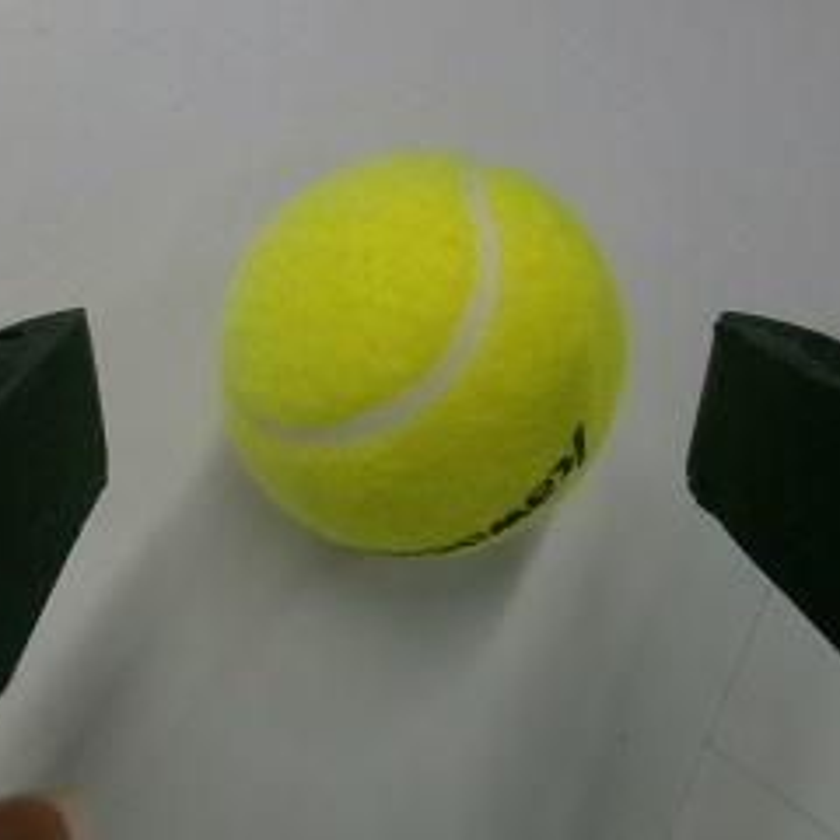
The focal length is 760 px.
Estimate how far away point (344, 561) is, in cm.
14.9
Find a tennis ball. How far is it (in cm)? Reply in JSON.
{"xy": [425, 320], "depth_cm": 9.9}
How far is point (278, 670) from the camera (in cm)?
13.9
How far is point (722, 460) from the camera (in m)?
0.092
